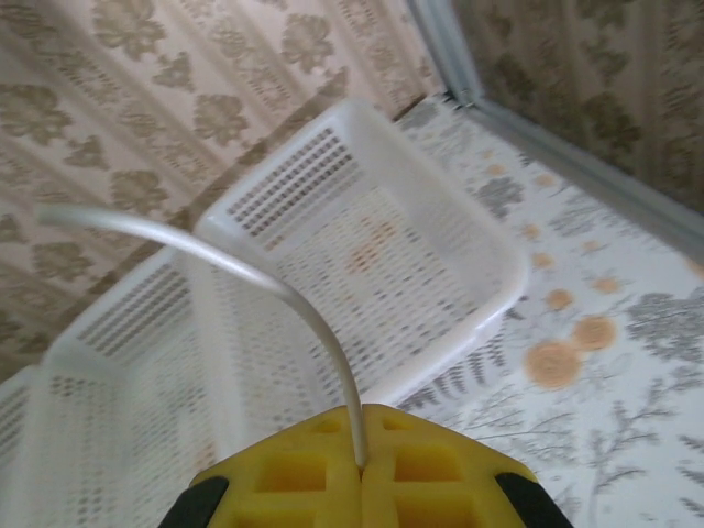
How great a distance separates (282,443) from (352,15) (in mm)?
555

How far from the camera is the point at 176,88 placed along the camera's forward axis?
0.491m

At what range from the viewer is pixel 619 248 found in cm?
36.2

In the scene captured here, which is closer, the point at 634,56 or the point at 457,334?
the point at 457,334

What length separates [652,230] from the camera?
14.02 inches

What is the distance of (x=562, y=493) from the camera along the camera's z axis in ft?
0.970

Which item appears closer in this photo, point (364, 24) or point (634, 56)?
point (634, 56)

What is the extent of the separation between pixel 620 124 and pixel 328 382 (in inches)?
14.63

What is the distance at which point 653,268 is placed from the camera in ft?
1.114

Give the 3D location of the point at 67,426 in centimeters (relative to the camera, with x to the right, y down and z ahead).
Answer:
(-34.5, 19.5, 50.9)

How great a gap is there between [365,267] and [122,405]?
15.20 inches

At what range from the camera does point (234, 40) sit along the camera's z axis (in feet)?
1.592

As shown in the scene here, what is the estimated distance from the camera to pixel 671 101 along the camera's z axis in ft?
1.065

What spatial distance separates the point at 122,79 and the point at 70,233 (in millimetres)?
211

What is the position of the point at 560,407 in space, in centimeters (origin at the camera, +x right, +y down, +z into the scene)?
(15.6, 10.9, 32.4)

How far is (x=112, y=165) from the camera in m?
0.514

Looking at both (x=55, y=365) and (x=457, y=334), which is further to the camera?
(x=55, y=365)

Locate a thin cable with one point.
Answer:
[298,298]
